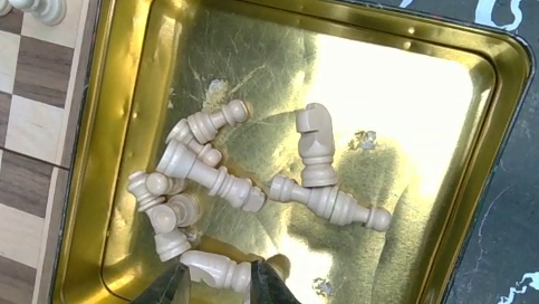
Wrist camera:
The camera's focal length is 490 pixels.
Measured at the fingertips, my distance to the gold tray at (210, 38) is 139 mm.
